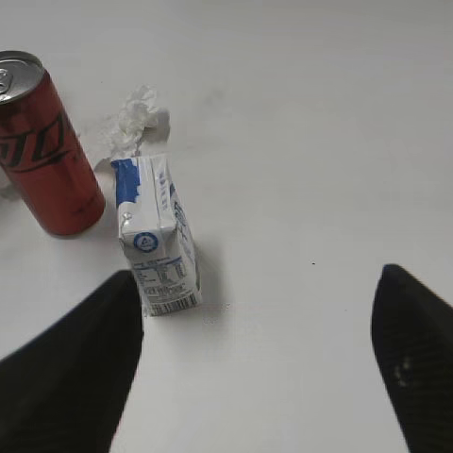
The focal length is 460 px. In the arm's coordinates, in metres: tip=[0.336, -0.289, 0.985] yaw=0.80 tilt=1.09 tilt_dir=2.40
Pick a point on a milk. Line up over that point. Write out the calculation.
Milk: pixel (156, 242)
Going straight down, the gripper lands: below the picture
Gap right in the picture ~ -0.062 m
Gap up in the picture ~ 0.094 m
Picture right, in the arm's axes = (cos(yaw), sin(yaw)) = (cos(0.80), sin(0.80)) = (0.697, 0.717)
Picture up, in the arm's axes = (-sin(yaw), cos(yaw)) = (-0.717, 0.697)
Move = gap right * picture right + gap up * picture up = -0.062 * (0.697, 0.717) + 0.094 * (-0.717, 0.697) = (-0.111, 0.021) m
New position = tip + move = (0.336, -0.289) + (-0.111, 0.021) = (0.225, -0.268) m
Distance to move = sqrt((-0.111)**2 + 0.021**2) = 0.113 m
Already lined up (within 0.02 m)? 0.113 >= 0.02, so no
